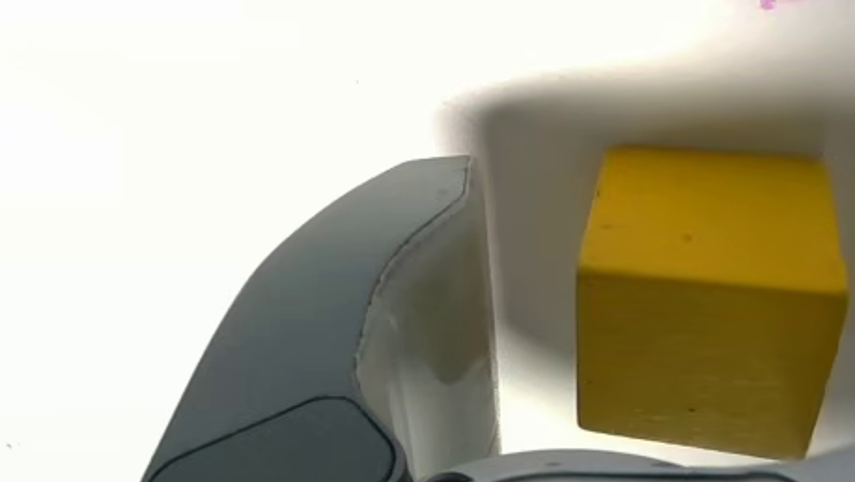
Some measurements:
Measure the width of the yellow cube from the image. Measure in cm.
Answer: 4.0
